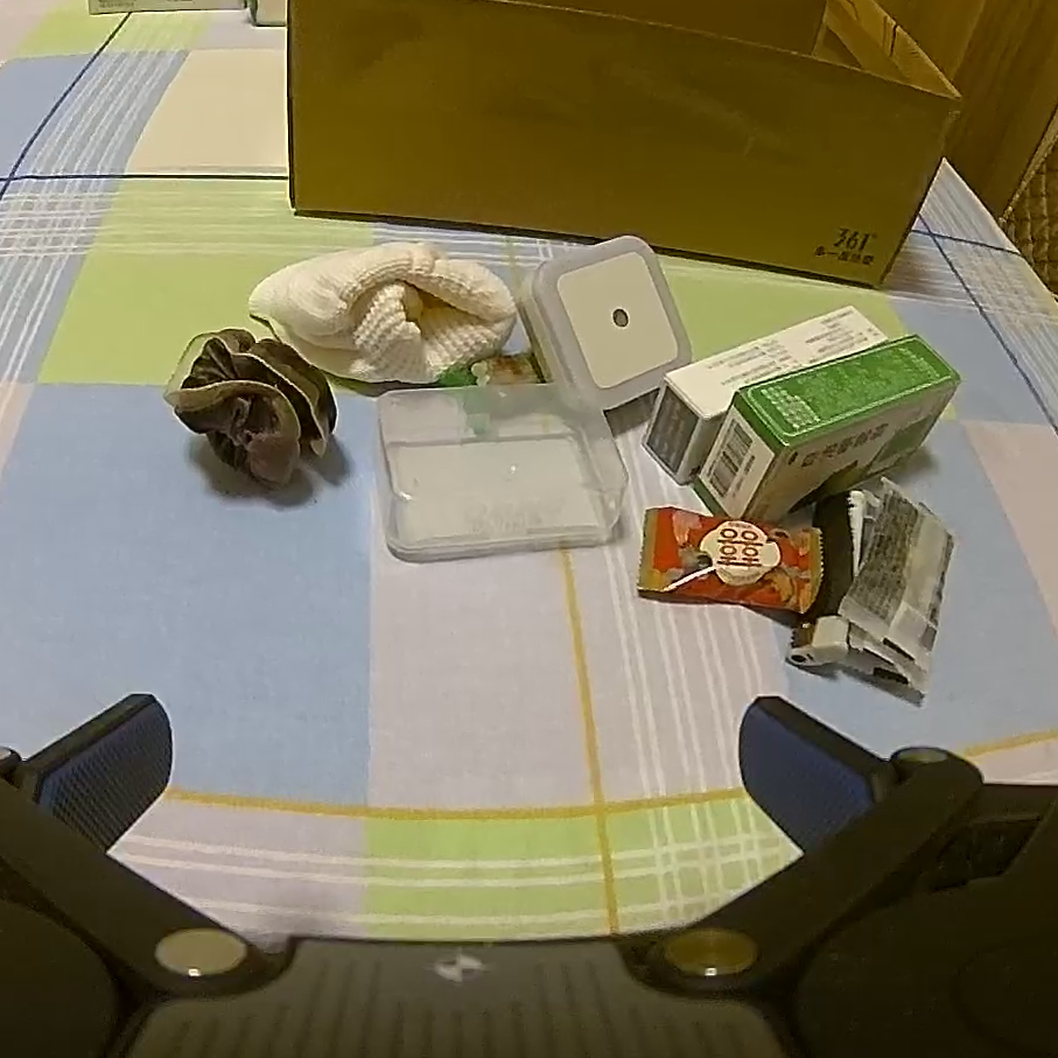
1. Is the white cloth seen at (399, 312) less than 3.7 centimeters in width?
no
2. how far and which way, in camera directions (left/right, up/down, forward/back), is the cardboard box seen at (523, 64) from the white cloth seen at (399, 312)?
right: 5.1 centimeters, up: 12.3 centimeters, forward: 3.1 centimeters
